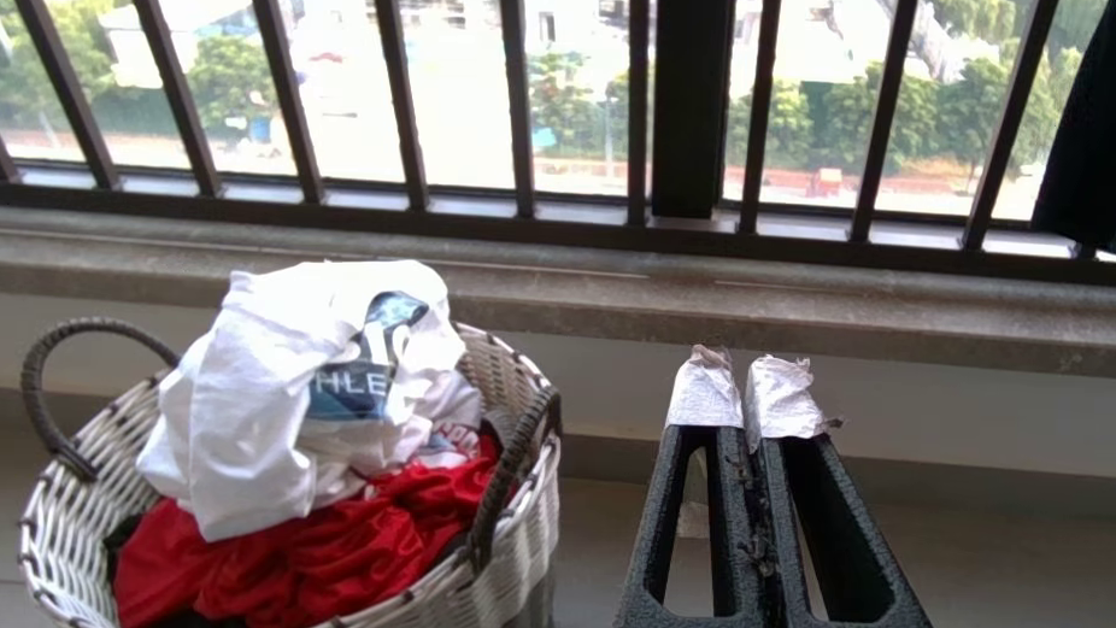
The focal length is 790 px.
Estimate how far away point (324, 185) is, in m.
0.94
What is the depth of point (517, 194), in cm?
88.9
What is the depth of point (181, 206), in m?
0.93
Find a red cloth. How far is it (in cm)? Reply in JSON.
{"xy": [287, 576], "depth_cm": 48.6}
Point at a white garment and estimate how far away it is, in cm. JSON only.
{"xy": [318, 392], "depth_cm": 49.7}
